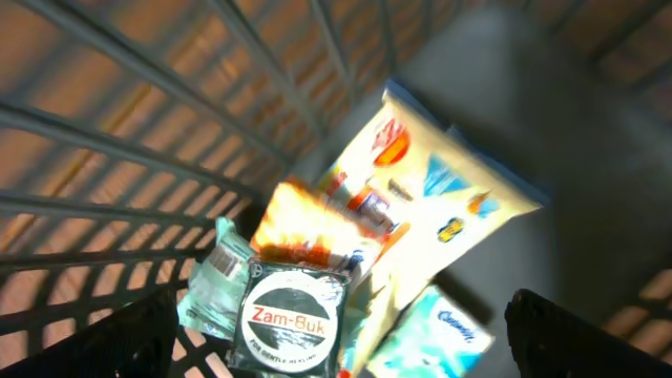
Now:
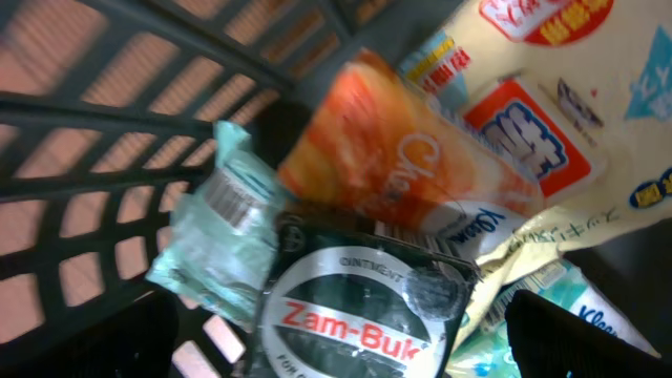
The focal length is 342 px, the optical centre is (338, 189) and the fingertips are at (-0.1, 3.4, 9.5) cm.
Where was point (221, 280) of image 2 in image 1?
[218, 310]
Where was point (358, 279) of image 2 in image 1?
[291, 290]
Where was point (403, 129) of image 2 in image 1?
[308, 212]
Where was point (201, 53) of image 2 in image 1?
[210, 184]
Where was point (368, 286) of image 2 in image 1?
[296, 293]
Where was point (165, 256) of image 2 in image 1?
[183, 301]
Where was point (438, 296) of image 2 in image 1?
[331, 293]
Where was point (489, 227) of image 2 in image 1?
[360, 258]
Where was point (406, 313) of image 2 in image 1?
[317, 305]
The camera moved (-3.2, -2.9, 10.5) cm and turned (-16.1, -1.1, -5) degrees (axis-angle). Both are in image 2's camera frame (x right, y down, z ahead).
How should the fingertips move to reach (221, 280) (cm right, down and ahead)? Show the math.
Match in image 1: (218, 310)
Lens distortion: small
With the camera's turn undone = (218, 310) rotated by (16.1, 1.1, 5) degrees = (226, 199)
Parallax in y = 199 - 280 = -81 px
Pixels from centre = 199 - 189 = 10 px
Depth = (focal length · move down - pixels from centre · move ahead) / parallax = (342 · (-2.9) - 10 · 10.5) / (-81) = (-991.8 - 105) / (-81) = -1096.8 / (-81) = 13.5 cm
Right of the camera = (x - centre x) · depth / focal length = (221 - 338) · 13.5 / 342 = -4.6 cm
Down from the camera = (y - centre y) · depth / focal length = (280 - 189) · 13.5 / 342 = 3.6 cm
From the fingertips = (right, down, depth) - fingertips = (-4.6, 3.6, 13.5) - (-0.1, 3.4, 9.5) = (-4.5, 0.2, 4.0) cm
If I closed now, would that point be between the fingertips? no
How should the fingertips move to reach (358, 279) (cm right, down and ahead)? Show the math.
Match in image 1: (291, 290)
Lens distortion: small
With the camera's turn undone = (291, 290) rotated by (16.1, 1.1, 5) degrees = (295, 187)
Parallax in y = 187 - 279 = -92 px
Pixels from centre = 187 - 189 = -2 px
Depth = (focal length · move down - pixels from centre · move ahead) / parallax = (342 · (-2.9) - (-2) · 10.5) / (-92) = (-991.8 - (-21)) / (-92) = -970.8 / (-92) = 10.6 cm
Right of the camera = (x - centre x) · depth / focal length = (358 - 338) · 10.6 / 342 = 0.6 cm
Down from the camera = (y - centre y) · depth / focal length = (279 - 189) · 10.6 / 342 = 2.8 cm
From the fingertips = (right, down, depth) - fingertips = (0.6, 2.8, 10.6) - (-0.1, 3.4, 9.5) = (0.7, -0.6, 1.1) cm
If I closed now, would that point be between the fingertips? maybe
